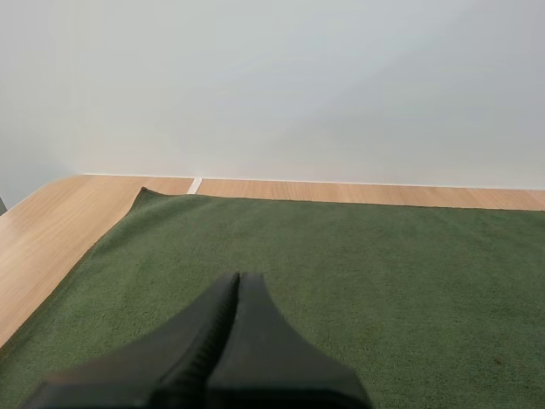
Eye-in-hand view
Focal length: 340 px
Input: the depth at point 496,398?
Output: 216 millimeters
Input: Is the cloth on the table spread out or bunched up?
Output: The cloth is spread out flat.
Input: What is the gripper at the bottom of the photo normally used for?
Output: Grasping and holding objects
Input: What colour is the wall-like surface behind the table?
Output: It is a pale white or light grey.
